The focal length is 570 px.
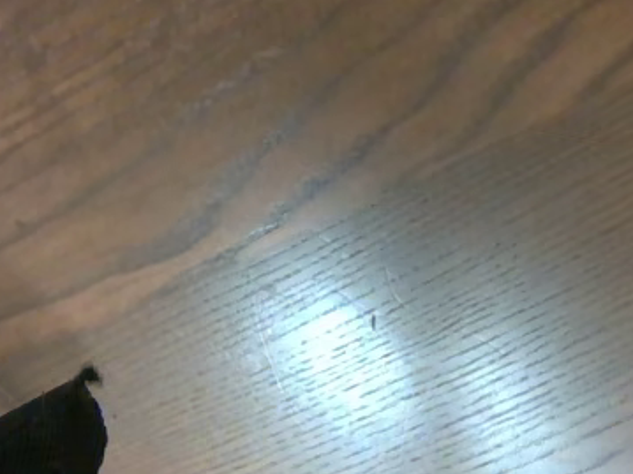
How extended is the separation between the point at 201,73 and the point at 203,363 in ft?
0.41

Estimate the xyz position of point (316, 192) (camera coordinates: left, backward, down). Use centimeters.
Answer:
(-0.1, -22.1, -1.7)

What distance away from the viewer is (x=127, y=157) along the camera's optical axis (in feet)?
0.73

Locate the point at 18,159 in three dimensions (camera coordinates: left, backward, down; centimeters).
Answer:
(11.3, -22.9, -3.0)

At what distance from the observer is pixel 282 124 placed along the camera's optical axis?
0.21 m

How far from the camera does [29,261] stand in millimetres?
246

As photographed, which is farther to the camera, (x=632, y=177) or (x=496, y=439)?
(x=496, y=439)

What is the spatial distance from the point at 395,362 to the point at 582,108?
12.8 centimetres

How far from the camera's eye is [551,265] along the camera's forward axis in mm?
222

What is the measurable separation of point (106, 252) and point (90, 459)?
0.497 feet

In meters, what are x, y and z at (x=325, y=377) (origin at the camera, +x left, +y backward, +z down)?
(-0.005, -0.253, 0.062)

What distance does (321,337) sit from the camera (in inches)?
9.66

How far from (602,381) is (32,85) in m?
0.26

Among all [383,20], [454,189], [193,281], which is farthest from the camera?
[193,281]

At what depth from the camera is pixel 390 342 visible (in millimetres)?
243

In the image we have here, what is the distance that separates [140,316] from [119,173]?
63 mm

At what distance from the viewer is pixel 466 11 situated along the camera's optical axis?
0.19 metres

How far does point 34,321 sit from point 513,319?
20.4cm

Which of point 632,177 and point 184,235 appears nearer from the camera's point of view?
point 632,177

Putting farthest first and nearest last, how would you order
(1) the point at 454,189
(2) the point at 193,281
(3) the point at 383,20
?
1. (2) the point at 193,281
2. (1) the point at 454,189
3. (3) the point at 383,20

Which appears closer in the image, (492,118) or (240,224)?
(492,118)

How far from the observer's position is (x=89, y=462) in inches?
3.90

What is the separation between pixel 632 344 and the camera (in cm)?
23.2
